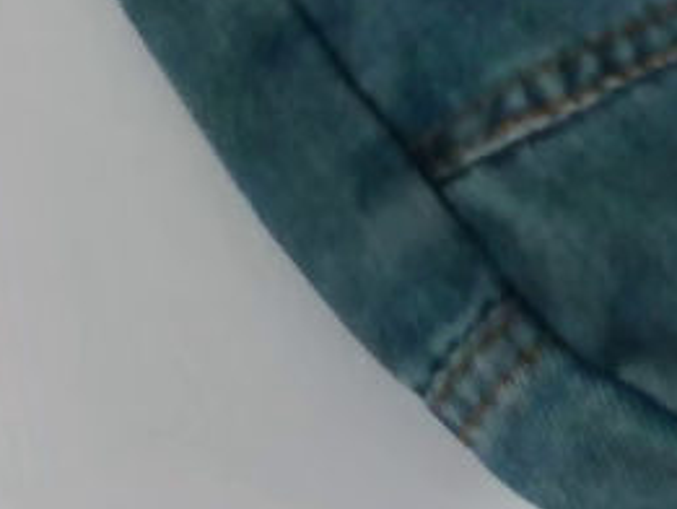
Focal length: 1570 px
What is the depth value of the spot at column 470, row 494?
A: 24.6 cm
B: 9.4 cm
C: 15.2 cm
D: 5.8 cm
A
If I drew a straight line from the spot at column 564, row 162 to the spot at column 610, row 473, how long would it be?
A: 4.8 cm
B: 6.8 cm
A
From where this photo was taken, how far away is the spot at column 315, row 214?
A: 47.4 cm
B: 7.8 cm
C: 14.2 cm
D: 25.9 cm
D
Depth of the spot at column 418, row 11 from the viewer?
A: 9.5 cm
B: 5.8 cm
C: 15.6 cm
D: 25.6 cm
D
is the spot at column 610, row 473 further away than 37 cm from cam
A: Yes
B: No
B
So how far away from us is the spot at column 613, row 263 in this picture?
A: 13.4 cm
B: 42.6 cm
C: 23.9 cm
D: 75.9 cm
C
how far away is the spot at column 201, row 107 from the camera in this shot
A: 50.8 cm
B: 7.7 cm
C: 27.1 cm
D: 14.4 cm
C
